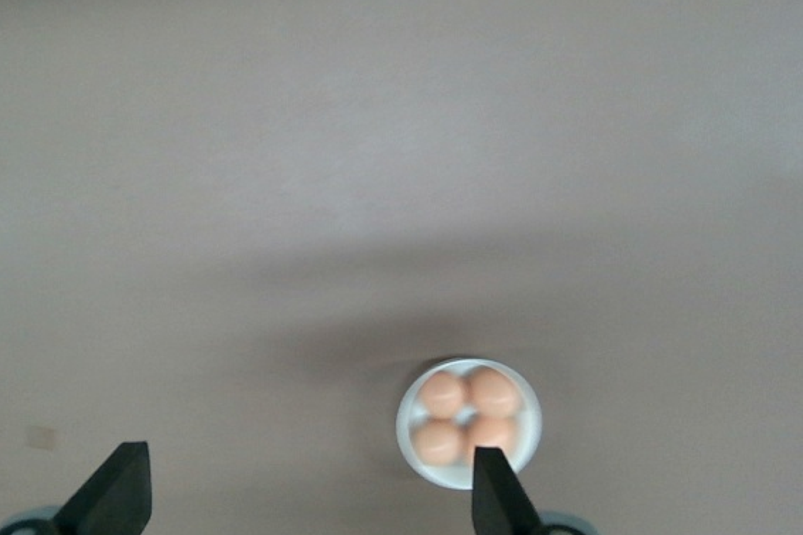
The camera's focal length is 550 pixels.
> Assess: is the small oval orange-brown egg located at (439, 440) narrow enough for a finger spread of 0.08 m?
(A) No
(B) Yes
B
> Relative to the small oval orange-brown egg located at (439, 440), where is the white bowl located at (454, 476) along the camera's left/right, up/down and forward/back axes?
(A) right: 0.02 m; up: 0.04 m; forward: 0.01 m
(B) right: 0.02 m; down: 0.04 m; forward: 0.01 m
B
